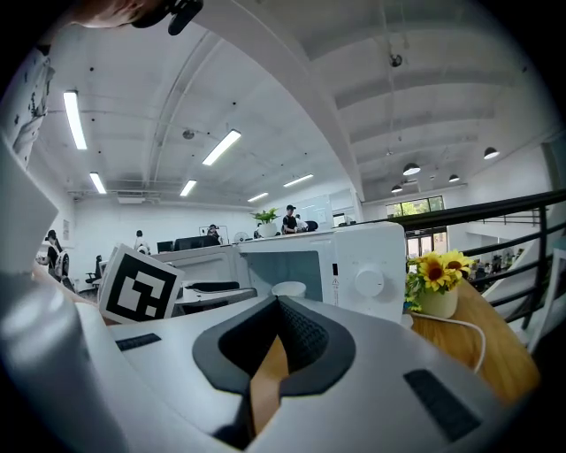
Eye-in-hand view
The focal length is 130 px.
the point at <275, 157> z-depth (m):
3.636
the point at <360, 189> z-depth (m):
4.156
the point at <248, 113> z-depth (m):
2.067
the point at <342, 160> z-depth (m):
2.240
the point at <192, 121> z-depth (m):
1.830
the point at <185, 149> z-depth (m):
2.444
